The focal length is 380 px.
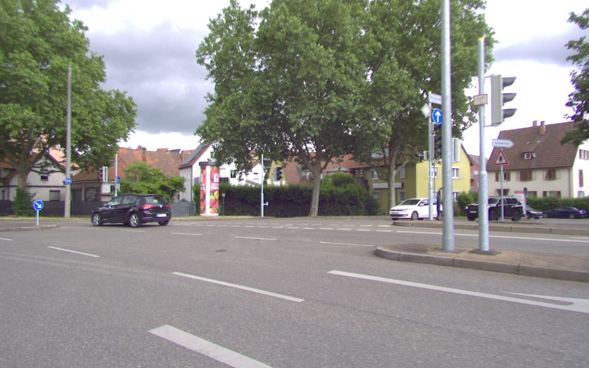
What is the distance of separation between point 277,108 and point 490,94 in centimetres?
2229

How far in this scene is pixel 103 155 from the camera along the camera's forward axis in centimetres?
3668

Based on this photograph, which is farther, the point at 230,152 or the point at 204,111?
the point at 204,111

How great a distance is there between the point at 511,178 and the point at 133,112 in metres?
51.8

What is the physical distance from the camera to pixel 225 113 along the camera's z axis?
85.3 ft

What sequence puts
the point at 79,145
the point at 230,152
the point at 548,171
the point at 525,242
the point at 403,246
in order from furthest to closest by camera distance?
the point at 548,171 > the point at 79,145 > the point at 230,152 > the point at 525,242 > the point at 403,246

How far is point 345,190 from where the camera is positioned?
131ft

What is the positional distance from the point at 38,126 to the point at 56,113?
361 cm

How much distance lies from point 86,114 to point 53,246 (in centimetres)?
2466

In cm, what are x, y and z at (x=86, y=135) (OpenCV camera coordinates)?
(-1719, -392, 3070)

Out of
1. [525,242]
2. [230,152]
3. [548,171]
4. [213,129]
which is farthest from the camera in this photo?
[548,171]

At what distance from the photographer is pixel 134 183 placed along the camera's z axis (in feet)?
99.9

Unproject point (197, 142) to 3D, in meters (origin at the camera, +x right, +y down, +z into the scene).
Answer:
(-7.54, -3.09, 29.16)

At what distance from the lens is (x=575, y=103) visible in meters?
22.8

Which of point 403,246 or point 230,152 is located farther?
point 230,152

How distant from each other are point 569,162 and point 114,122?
54648mm

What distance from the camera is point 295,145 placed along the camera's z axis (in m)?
38.2

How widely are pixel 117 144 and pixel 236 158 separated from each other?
40.6 feet

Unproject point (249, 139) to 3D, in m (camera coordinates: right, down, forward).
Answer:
(-3.89, -3.70, 32.75)

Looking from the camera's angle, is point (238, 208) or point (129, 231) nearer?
point (129, 231)

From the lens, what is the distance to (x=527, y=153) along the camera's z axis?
55.9 m

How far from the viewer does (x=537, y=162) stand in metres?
54.2

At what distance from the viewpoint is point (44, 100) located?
28024mm
